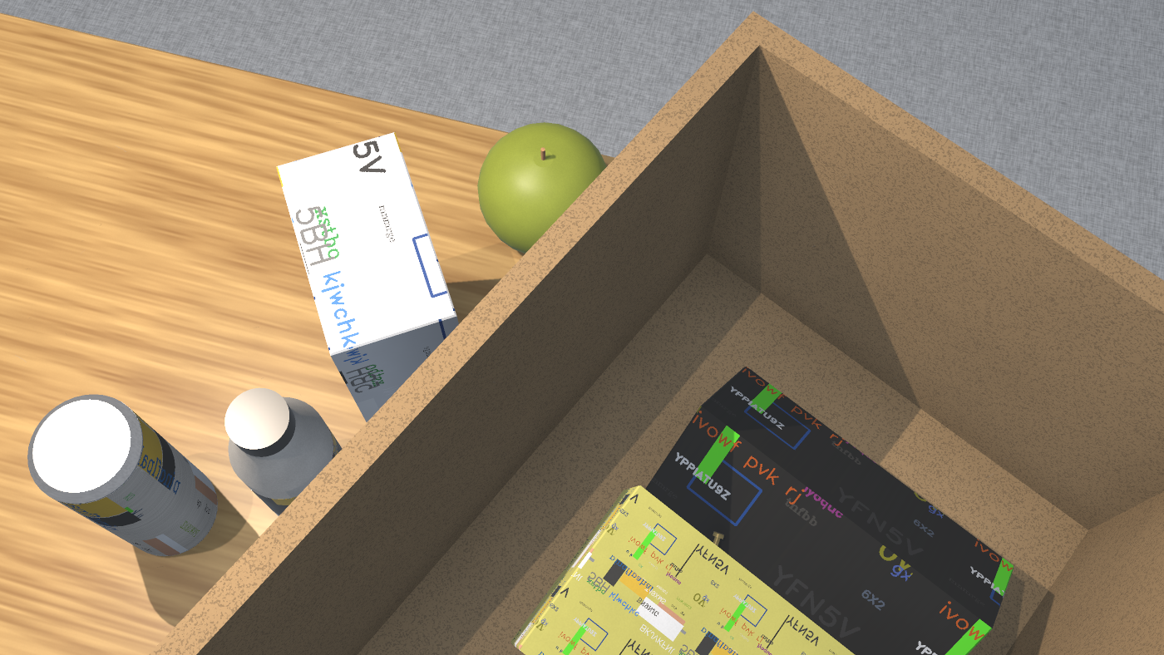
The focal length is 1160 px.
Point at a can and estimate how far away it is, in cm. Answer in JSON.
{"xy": [121, 475], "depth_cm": 53.7}
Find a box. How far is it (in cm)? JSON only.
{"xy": [368, 264], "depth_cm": 52.8}
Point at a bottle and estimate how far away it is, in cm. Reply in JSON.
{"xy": [277, 445], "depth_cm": 54.1}
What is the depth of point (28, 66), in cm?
77.7
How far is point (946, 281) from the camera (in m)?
0.567
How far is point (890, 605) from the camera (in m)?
0.571
